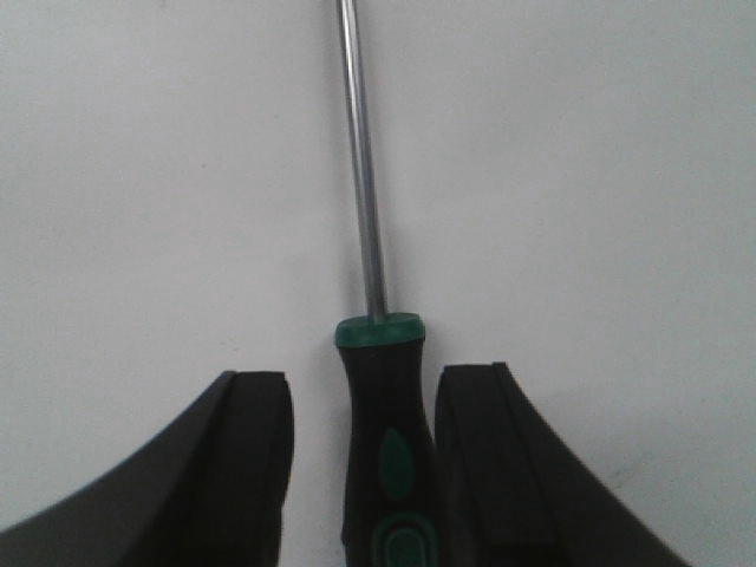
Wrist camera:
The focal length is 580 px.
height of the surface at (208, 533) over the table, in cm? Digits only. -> 10.7
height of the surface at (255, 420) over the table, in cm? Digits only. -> 8.5
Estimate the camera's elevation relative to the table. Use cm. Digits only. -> 17.8
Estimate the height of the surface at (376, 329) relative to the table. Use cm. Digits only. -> 2.8
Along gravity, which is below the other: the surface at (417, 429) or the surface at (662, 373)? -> surface at (662, 373)
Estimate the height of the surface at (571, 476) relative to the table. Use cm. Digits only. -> 10.2
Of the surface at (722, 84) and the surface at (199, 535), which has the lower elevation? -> surface at (722, 84)
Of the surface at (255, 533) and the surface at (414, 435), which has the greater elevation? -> surface at (255, 533)
